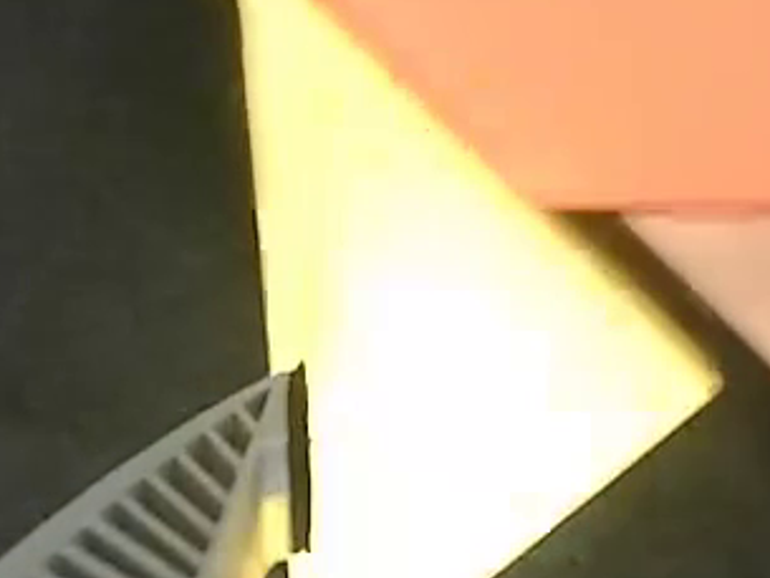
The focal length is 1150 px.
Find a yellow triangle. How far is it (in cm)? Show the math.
Pixel: (485, 374)
Opposite edges: (269, 328), (639, 294)
Span in pixels = sqrt((639 - 269)^2 + (328 - 294)^2) = 372 px
Real span: about 4.1 cm
Depth = focal length * real span / span in pixels = 1150 * 4.1 / 372 = 12.7 cm
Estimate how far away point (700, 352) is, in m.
0.128
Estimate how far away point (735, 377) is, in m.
0.132
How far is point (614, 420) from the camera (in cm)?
12.8
